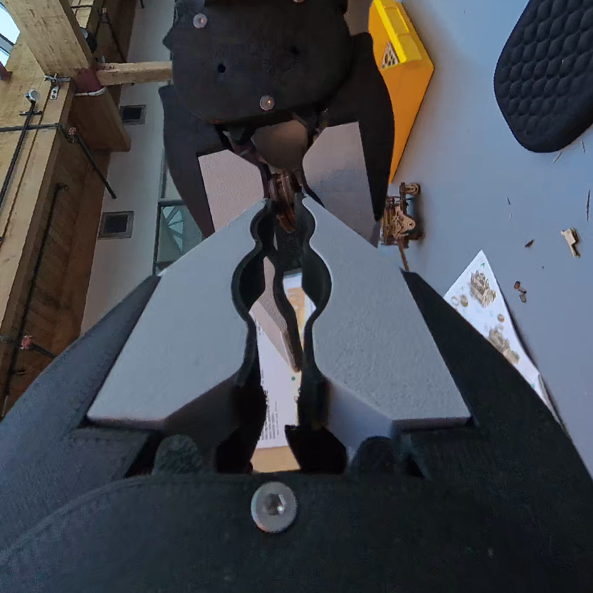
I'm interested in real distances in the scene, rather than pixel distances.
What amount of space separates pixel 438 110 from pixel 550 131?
0.814ft

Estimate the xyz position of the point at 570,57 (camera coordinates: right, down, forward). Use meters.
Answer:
(0.218, -0.192, 0.288)

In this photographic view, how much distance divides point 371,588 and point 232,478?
0.021 meters

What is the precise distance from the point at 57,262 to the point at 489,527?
5294 millimetres

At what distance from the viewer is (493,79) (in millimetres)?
381

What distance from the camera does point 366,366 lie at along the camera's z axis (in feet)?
0.250

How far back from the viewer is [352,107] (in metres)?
0.144

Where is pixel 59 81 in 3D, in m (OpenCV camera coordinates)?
(-2.854, -2.611, 4.236)

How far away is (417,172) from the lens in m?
0.637

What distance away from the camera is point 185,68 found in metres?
0.142

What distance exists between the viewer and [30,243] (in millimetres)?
3539

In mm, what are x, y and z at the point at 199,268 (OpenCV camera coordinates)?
(-25, -8, 97)

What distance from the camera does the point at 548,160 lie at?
0.355 metres

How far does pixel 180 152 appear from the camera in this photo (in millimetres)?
154

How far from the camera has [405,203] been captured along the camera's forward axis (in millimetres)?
641
